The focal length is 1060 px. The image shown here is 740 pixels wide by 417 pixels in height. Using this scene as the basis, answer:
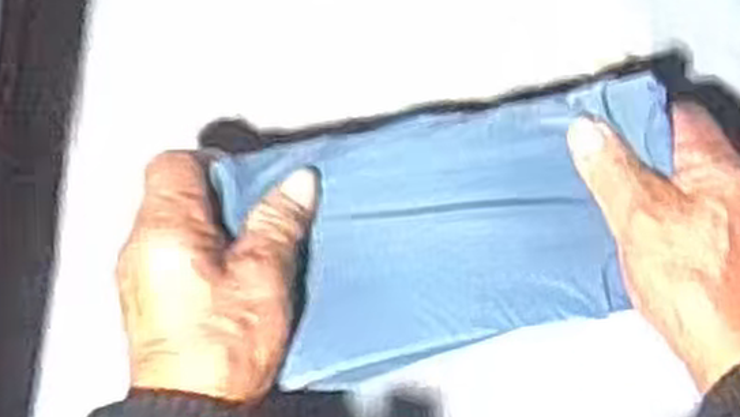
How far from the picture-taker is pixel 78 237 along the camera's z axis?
21.76 inches

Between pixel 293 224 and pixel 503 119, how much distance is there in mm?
111

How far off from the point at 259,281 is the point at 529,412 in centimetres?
18.6

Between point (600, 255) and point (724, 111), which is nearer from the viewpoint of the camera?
point (600, 255)

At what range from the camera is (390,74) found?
576mm

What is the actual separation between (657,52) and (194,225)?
10.27 inches

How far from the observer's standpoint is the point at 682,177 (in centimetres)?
46.8

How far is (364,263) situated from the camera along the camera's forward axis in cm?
49.3

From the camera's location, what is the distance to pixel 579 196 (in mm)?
485

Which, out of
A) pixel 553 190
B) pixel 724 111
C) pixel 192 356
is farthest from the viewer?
pixel 724 111

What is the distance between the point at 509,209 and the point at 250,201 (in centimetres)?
11.8

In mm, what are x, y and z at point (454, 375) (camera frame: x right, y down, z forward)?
(45, 88, 559)

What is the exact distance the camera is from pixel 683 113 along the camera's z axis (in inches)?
18.92

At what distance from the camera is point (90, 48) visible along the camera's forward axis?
0.55 meters

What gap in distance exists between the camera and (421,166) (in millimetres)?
501

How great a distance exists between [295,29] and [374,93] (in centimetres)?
5.4

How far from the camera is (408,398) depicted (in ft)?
1.84

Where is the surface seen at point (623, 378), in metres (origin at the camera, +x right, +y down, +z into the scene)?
(0.134, 0.090, 0.551)

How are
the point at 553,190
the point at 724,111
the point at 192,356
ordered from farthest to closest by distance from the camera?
the point at 724,111 → the point at 553,190 → the point at 192,356

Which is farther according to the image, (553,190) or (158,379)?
(553,190)

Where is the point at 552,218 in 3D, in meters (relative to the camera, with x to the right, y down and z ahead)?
(0.085, 0.005, 0.487)

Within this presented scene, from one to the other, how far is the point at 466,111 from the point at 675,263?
0.415 ft
